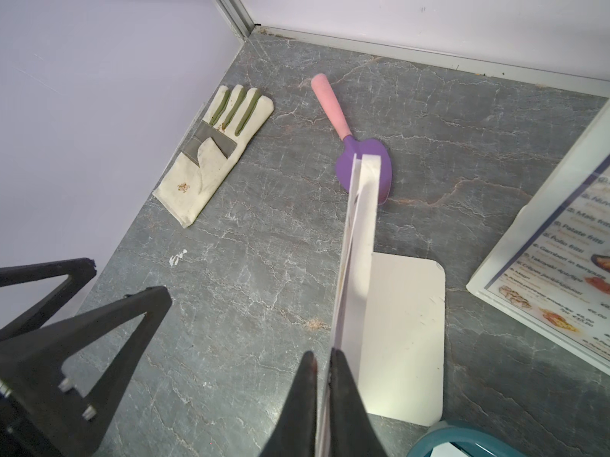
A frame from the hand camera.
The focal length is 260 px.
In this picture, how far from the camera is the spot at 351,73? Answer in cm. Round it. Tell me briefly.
Around 39 centimetres.
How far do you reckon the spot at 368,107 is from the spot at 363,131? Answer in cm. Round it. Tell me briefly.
About 4 centimetres, straight-line.
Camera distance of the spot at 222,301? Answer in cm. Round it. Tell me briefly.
Roughly 38 centimetres from the viewpoint.
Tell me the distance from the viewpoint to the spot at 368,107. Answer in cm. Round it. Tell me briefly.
About 36 centimetres.
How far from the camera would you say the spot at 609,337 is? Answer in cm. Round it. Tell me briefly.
Roughly 17 centimetres from the viewpoint.
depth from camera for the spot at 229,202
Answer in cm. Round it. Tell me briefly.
About 42 centimetres from the camera.
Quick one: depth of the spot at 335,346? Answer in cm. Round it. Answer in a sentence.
It's roughly 9 centimetres from the lens.
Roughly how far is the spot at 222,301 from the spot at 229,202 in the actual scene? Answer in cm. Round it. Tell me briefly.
15 centimetres or so.
